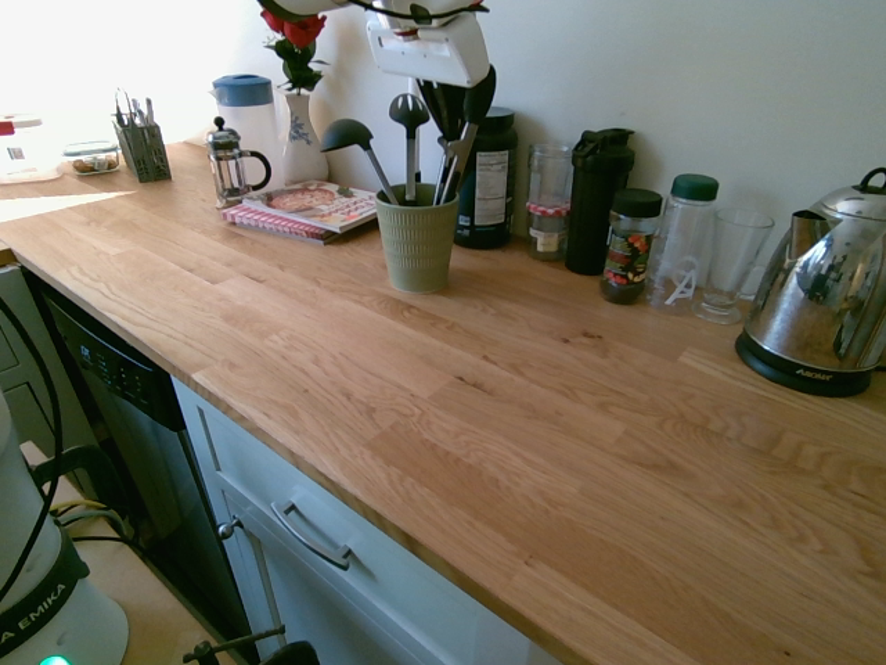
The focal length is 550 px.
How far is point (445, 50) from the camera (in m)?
0.675
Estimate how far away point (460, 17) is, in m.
0.644
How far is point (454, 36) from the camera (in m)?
0.639
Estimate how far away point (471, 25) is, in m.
0.647
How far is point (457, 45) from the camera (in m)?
0.643
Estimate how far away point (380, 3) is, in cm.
65.9
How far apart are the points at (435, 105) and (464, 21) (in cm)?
14.4
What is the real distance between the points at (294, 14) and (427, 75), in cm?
18.4
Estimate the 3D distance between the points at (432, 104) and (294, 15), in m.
0.219
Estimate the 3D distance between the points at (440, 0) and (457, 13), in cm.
2.3
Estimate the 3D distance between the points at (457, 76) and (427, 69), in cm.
5.9
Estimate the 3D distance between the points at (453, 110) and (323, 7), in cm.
23.3
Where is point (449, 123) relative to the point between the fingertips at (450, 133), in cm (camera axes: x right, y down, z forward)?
-0.2, -0.5, -2.4
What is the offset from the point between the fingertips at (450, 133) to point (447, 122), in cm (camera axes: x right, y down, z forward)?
-0.4, -0.6, -2.7
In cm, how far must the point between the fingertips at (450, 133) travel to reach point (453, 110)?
3.9
